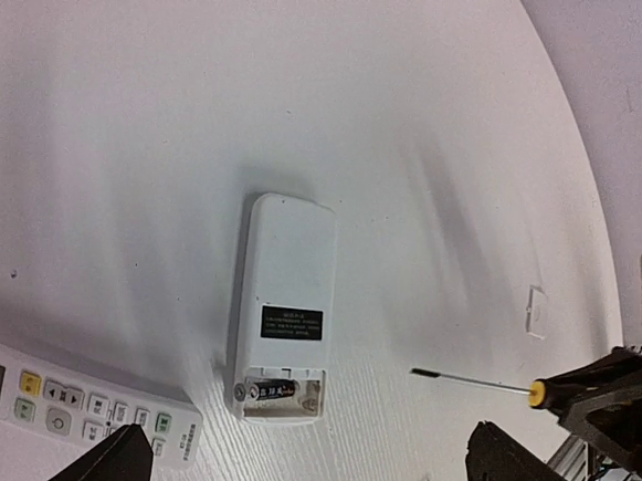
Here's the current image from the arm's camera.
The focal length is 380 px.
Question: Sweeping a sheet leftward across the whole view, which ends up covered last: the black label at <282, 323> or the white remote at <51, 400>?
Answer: the white remote

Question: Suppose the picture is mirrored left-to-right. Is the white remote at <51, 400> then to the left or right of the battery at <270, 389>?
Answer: right

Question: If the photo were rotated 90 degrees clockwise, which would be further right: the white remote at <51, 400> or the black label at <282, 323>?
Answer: the black label

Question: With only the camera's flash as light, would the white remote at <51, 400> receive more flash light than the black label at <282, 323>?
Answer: yes

